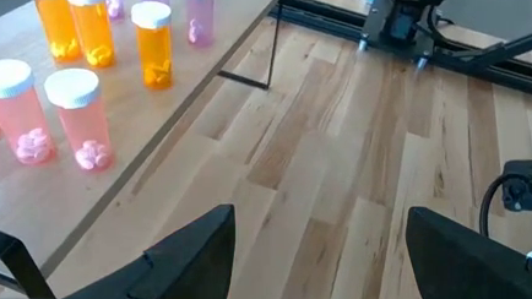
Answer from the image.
If the robot turned its wrist camera as little as possible so that the pale pink bottle near [3, 79] just slipped out of view, would it turn right or left? right
Would panning the wrist camera slightly left bring the pale red bottle near [71, 83] nearer the image centre? yes
Suppose a camera move to centre the pale pink bottle near [3, 79] is too large. Which side of centre will the pale pink bottle near [3, 79] end up on, right or left? right
